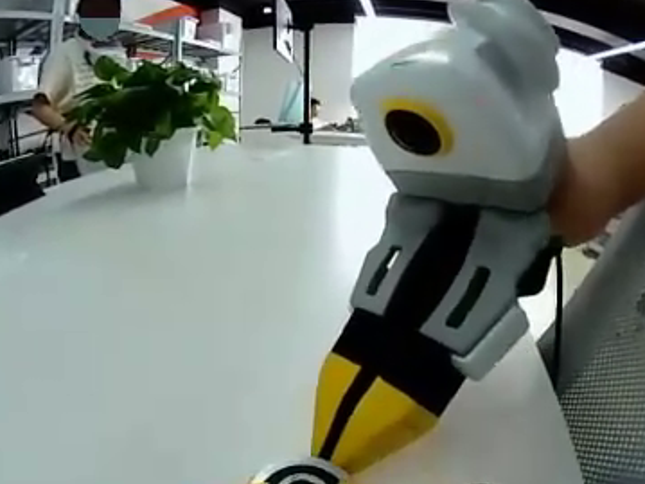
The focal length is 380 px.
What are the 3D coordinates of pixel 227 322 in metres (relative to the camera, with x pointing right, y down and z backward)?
(-0.067, 0.056, -0.257)

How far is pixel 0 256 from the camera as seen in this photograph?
399 mm

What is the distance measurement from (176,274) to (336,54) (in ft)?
18.780

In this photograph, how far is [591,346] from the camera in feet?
0.661

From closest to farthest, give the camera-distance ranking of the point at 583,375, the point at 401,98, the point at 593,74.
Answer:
the point at 401,98
the point at 583,375
the point at 593,74

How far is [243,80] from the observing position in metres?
5.315

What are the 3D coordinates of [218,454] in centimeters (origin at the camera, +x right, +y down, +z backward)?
(-4.7, 9.3, -14.6)

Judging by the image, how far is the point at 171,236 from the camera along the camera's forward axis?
447 mm

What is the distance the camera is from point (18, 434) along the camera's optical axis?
0.135m

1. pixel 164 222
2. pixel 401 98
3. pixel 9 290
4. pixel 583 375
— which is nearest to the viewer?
pixel 401 98

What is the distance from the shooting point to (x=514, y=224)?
13.4 cm

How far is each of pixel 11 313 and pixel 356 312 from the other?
1.014 feet

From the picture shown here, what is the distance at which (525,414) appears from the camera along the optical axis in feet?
0.569

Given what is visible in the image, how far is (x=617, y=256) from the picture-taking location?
0.683ft

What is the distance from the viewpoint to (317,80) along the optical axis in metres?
5.376

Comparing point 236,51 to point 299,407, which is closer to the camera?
point 299,407

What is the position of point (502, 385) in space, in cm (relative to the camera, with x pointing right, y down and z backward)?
(11.0, 8.2, -19.9)

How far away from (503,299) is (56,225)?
2.143ft

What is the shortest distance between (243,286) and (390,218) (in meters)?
0.175

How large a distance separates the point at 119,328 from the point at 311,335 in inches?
5.56

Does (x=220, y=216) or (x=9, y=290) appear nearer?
(x=9, y=290)

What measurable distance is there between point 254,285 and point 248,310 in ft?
0.148

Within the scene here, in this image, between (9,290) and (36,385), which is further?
(9,290)
